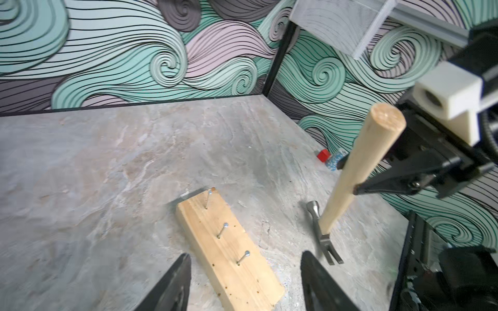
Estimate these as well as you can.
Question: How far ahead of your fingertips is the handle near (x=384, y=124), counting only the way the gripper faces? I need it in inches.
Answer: 4in

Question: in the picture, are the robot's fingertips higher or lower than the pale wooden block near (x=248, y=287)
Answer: higher

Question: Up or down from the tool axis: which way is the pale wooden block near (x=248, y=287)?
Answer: down

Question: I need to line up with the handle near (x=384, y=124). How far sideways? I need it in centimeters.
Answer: 13cm right

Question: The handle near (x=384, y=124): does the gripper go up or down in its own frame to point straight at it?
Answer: up

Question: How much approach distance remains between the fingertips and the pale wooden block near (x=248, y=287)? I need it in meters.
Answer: 0.08m

